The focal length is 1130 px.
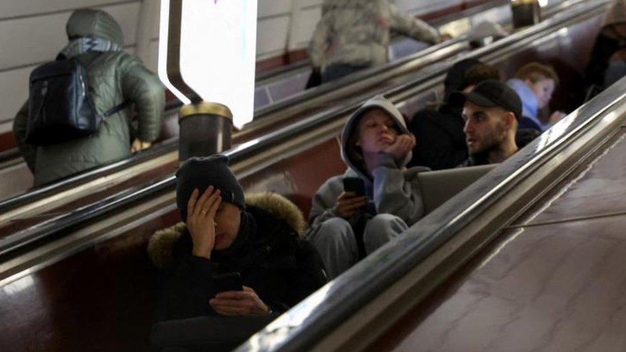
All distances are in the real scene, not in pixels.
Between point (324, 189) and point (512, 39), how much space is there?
4.26 metres

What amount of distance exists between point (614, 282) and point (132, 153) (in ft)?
12.8

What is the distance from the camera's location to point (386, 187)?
14.4ft

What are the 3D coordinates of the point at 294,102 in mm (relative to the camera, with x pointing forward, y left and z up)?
(7110, 116, 460)

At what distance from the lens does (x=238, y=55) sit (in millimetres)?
4692

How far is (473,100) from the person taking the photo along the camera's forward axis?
15.5ft

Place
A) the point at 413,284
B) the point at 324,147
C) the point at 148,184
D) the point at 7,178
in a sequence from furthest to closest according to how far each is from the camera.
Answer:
the point at 7,178, the point at 324,147, the point at 148,184, the point at 413,284

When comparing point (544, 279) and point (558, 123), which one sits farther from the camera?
point (558, 123)

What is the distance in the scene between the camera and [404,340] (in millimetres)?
2021

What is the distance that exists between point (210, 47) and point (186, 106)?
29 centimetres

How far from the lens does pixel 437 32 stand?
30.5 ft

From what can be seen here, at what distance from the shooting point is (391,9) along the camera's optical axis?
8047 mm

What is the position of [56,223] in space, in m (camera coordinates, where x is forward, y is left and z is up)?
(3.72, 0.84, -0.16)

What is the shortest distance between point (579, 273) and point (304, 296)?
1.33 m

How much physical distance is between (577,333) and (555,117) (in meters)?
4.93

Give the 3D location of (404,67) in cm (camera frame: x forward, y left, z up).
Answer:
(846, -69, 81)

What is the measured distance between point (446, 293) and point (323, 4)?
6.13 meters

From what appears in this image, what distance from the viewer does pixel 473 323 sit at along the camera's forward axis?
209 centimetres

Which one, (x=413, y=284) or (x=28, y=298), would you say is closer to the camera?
(x=413, y=284)

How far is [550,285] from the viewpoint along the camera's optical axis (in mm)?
2258

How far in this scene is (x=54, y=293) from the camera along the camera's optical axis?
141 inches

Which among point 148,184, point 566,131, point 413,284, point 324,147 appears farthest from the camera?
point 324,147

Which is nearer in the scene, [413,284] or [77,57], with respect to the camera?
[413,284]
